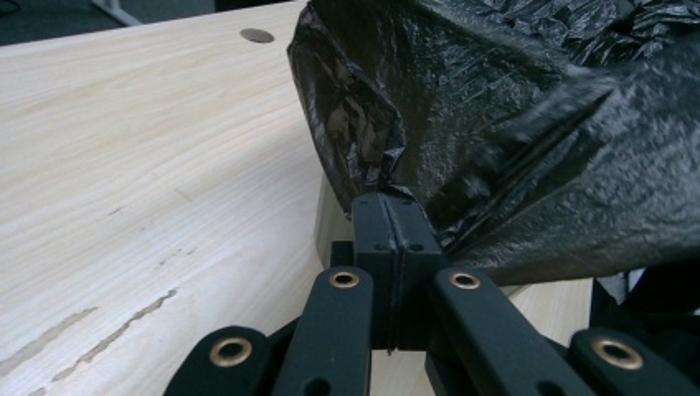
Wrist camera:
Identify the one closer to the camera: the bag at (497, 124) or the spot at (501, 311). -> The spot at (501, 311) sits closer.
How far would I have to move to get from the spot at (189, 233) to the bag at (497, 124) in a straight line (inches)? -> They're about 8.9 inches apart.
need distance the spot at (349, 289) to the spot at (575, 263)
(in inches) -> Best guess: 3.2 inches.
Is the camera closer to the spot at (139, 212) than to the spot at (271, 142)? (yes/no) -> yes
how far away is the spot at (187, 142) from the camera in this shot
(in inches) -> The camera is 13.0 inches from the spot at (187, 142).
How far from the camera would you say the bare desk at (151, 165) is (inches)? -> The depth is 11.8 inches.
